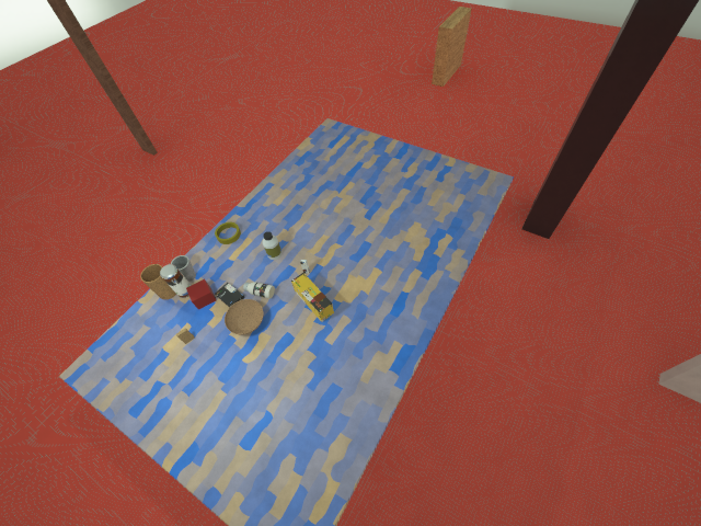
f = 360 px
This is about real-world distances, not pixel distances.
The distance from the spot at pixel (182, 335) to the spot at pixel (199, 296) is 13.6 cm.
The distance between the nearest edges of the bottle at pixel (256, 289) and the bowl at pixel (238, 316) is 2.9 cm.
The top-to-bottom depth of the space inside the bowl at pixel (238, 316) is 3.6 cm.
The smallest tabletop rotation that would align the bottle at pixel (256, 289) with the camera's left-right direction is 16°.
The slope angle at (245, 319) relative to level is 1°.
